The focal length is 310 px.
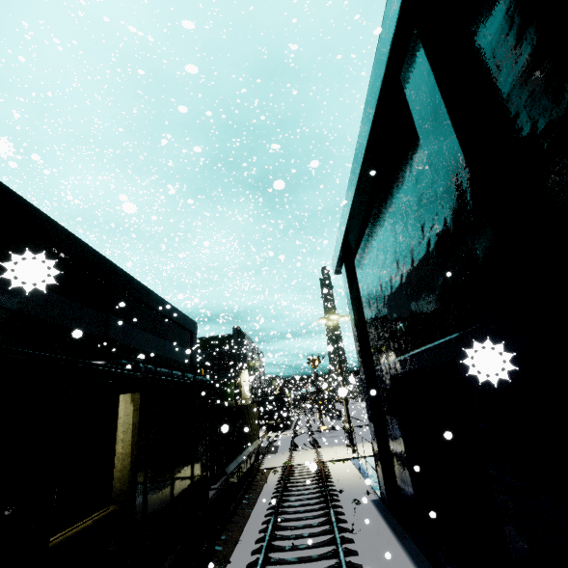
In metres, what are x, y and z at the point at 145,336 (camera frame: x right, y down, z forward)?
(-7.69, 2.90, 17.39)

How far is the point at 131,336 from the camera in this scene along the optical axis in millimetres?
15986

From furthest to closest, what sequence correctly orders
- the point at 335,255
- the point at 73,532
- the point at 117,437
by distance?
the point at 335,255
the point at 117,437
the point at 73,532

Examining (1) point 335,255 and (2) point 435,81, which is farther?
(1) point 335,255

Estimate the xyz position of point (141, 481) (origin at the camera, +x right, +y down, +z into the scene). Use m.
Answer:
(-2.68, 3.72, 5.87)

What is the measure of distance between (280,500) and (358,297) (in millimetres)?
9347

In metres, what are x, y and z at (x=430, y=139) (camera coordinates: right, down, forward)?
(2.53, -2.49, 5.25)

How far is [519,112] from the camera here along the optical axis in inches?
153

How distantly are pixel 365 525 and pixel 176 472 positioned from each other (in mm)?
6959

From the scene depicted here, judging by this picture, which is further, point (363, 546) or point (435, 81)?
point (363, 546)

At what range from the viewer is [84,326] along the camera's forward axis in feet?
41.2

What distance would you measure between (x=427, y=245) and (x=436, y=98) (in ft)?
9.76

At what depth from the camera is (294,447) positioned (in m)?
27.7

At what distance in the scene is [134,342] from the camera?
53.1 feet

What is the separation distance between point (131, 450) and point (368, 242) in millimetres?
10781

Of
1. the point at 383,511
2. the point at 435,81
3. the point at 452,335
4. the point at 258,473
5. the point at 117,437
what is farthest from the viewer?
the point at 258,473

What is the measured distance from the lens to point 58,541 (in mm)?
6992

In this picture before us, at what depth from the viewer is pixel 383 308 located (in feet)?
35.4

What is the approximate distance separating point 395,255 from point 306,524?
955cm

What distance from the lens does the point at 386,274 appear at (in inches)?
395

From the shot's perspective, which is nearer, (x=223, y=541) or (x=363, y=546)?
(x=363, y=546)

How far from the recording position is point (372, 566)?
7.60 meters

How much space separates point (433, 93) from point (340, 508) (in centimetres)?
1348
